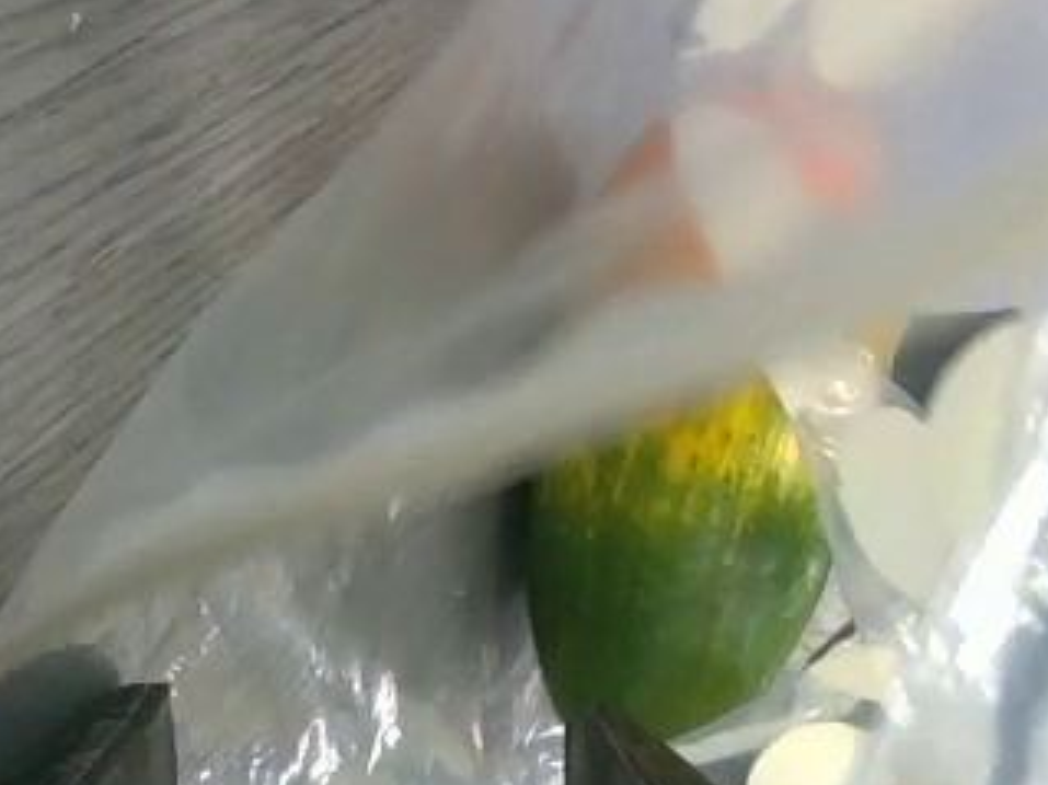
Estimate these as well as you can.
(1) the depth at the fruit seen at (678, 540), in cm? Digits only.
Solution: 21.1
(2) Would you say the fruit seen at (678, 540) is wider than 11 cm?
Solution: no
